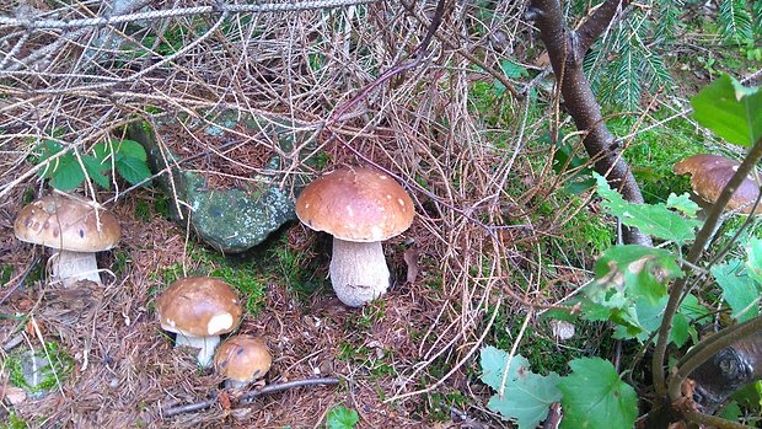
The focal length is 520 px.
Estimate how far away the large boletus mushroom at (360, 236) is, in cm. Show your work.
Edge pixels: (326, 173), (386, 292)
Real size ≈ 12.4 cm
Apparent size = √((386 − 326)² + (292 − 173)²) = 133 px
Depth = focal length × real size ÷ apparent size = 520 × 12.4 ÷ 133 = 48.5 cm
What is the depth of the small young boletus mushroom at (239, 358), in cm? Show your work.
Edge pixels: (213, 359), (272, 359)
Real size ≈ 5.4 cm
Apparent size = 272 − 213 = 59 px
Depth = focal length × real size ÷ apparent size = 520 × 5.4 ÷ 59 = 47.6 cm
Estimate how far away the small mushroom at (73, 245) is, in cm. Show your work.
Edge pixels: (14, 233), (120, 233)
Real size ≈ 10.5 cm
Apparent size = 120 − 14 = 106 px
Depth = focal length × real size ÷ apparent size = 520 × 10.5 ÷ 106 = 51.5 cm
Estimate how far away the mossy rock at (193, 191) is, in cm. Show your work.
Edge pixels: (128, 136), (294, 212)
Real size ≈ 20.2 cm
Apparent size = √((294 − 128)² + (212 − 136)²) = 183 px
Depth = focal length × real size ÷ apparent size = 520 × 20.2 ÷ 183 = 57.4 cm
